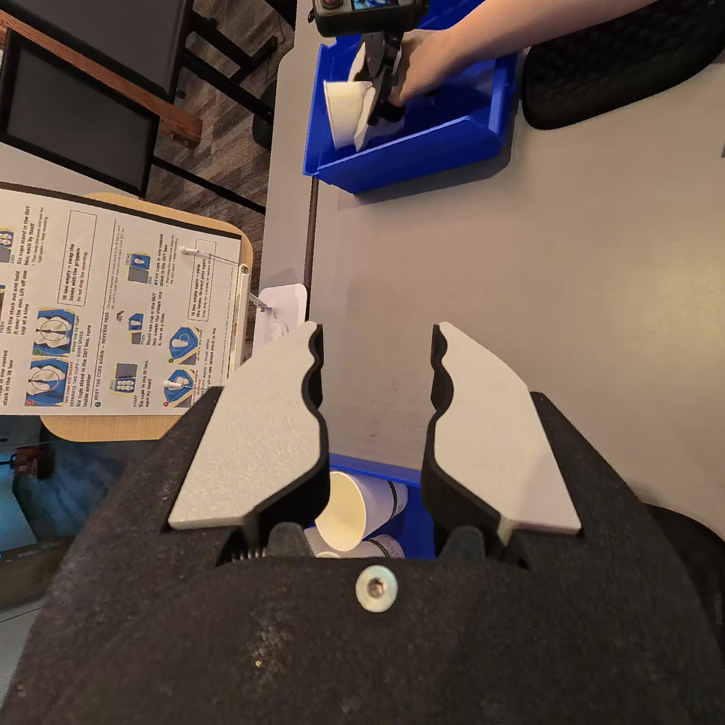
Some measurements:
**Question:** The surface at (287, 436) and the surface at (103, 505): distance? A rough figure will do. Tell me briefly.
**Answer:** The straight-line distance between the surface at (287, 436) and the surface at (103, 505) is 3 cm.

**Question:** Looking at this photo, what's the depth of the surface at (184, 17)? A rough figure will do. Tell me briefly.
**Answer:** The camera is separated from the surface at (184, 17) by 79 cm.

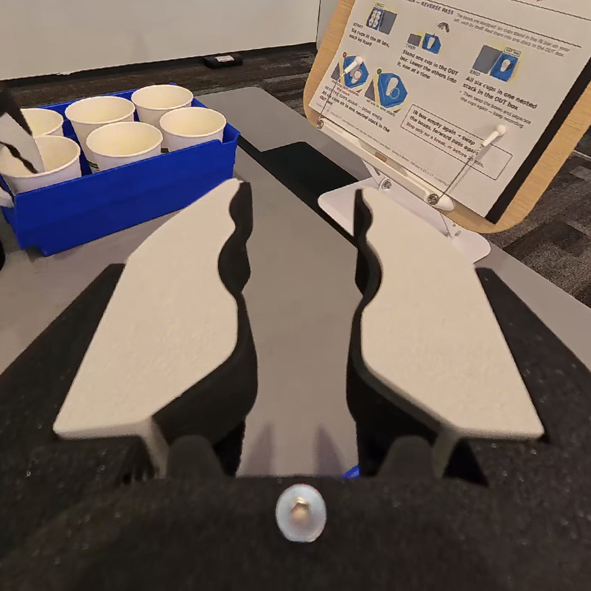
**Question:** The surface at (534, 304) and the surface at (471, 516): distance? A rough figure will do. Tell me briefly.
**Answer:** The straight-line distance between the surface at (534, 304) and the surface at (471, 516) is 55 cm.

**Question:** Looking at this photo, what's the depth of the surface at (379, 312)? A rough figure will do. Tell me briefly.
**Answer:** The camera is separated from the surface at (379, 312) by 8 cm.

